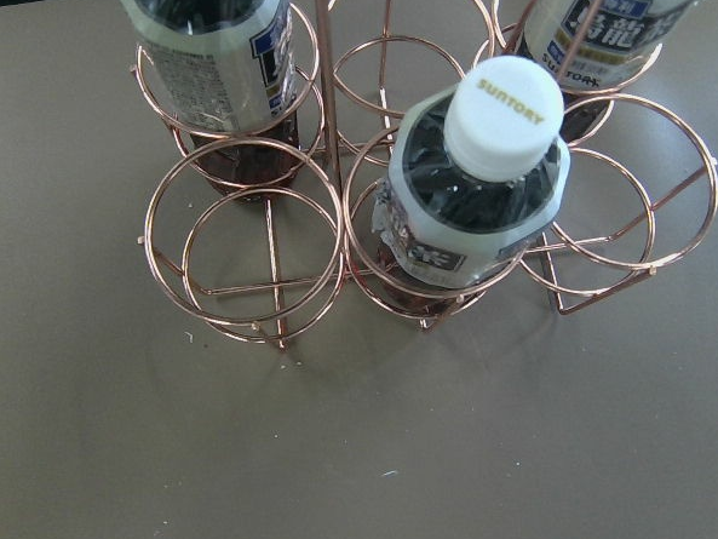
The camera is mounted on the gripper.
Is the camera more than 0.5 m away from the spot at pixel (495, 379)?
no

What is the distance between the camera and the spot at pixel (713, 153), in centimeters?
39.0 cm

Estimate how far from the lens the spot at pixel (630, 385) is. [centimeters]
34.7 cm

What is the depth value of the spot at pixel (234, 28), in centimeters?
20.2 cm

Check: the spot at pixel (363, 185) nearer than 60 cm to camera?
yes

